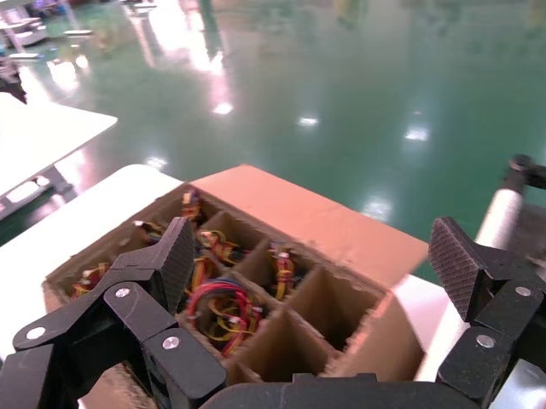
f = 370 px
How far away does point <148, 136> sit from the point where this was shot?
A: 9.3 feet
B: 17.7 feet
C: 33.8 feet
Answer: A
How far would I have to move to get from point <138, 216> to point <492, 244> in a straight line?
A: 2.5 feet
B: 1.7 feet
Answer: B
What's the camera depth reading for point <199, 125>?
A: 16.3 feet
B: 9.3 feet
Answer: B
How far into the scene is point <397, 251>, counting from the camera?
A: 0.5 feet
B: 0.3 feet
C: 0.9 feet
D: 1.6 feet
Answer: D
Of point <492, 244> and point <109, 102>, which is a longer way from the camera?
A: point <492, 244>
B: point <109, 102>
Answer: B
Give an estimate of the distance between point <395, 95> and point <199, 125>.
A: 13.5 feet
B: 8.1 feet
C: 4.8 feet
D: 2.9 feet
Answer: C
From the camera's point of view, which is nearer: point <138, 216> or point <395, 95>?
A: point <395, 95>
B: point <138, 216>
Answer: B
